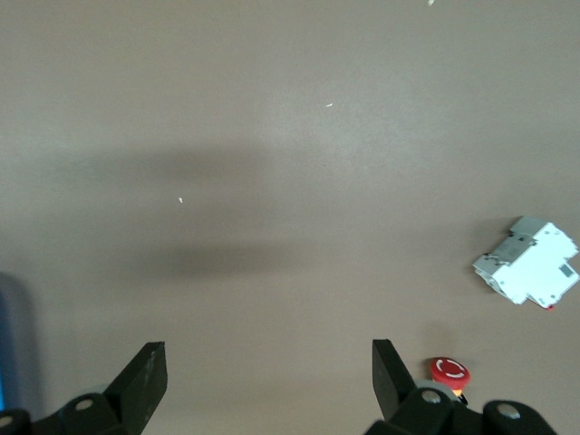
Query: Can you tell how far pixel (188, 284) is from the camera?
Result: 35.6 cm
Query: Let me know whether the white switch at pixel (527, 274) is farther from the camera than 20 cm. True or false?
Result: True
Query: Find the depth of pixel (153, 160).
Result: 33.0 cm
